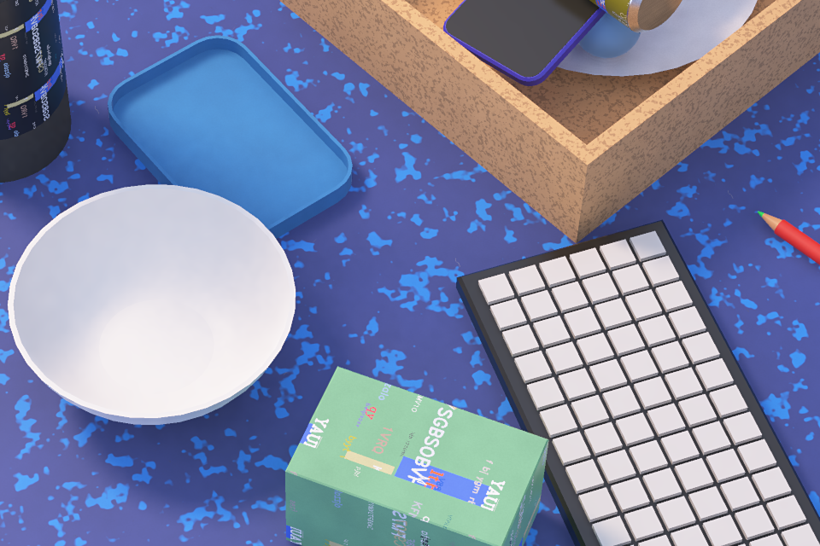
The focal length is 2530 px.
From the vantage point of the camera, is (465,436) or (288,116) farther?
(288,116)

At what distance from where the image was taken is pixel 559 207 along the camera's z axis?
1482 millimetres

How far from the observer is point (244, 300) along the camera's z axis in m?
1.441

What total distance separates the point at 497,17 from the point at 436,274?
0.169 meters

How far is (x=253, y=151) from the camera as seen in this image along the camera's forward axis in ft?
4.992

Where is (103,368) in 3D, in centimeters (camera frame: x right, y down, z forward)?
(-17.3, 5.4, 142.5)

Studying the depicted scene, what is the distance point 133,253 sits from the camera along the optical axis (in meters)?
1.456

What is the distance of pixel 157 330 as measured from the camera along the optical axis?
1.442m

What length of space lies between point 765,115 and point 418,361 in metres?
0.284

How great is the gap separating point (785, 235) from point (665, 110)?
0.106 metres

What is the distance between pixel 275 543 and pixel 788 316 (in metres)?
0.332

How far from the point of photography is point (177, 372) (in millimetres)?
1425

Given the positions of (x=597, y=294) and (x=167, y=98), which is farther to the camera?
(x=167, y=98)

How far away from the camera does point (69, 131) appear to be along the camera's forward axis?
1528 mm

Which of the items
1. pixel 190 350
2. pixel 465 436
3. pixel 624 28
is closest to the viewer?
pixel 465 436

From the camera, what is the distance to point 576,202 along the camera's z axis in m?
1.464

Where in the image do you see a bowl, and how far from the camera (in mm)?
(151, 303), 1453 mm

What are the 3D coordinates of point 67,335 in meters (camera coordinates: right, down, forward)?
(-0.194, 0.036, 1.428)

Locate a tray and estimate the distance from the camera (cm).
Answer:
(231, 133), 152.9 cm
